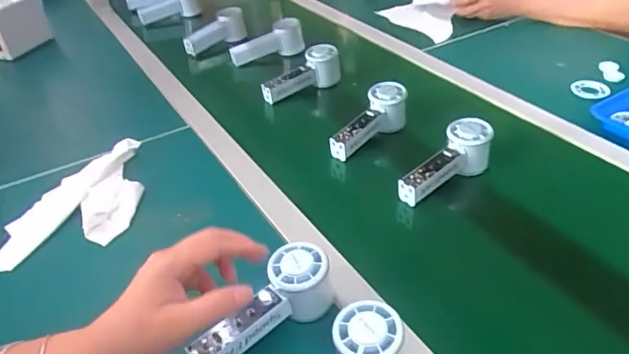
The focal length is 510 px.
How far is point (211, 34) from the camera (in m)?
1.018
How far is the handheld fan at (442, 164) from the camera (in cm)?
66.9
